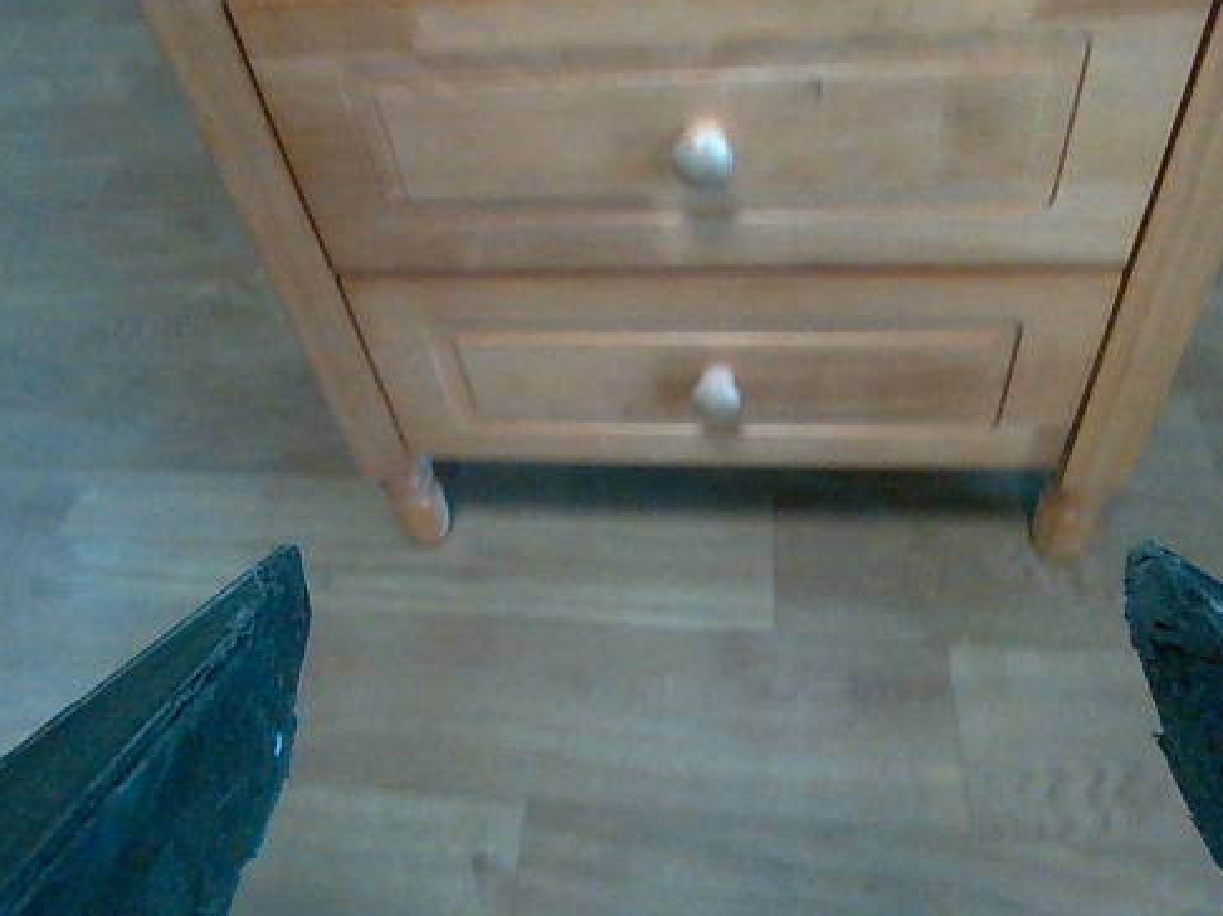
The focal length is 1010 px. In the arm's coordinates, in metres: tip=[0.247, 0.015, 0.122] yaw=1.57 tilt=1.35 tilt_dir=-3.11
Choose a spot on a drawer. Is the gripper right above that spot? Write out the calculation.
Drawer: pixel (836, 366)
Spot straight below the gripper: below the image
Error right in the image ≈ 0.065 m
Error up in the image ≈ 0.310 m
Image right, in the arm's axes = (cos(yaw), sin(yaw)) = (cos(1.57), sin(1.57)) = (0.001, 1.000)
Image up, in the arm's axes = (-sin(yaw), cos(yaw)) = (-1.000, 0.001)
Move = error right × image right + error up × image up = 0.065 × (0.001, 1.000) + 0.310 × (-1.000, 0.001) = (-0.310, 0.065) m
Goal = tip + move = (0.247, 0.015) + (-0.310, 0.065) = (-0.063, 0.080) m
Distance to move = √((-0.310)² + 0.065²) = 0.317 m
Lined up (within 0.02 m)? 0.317 ≥ 0.02, so no
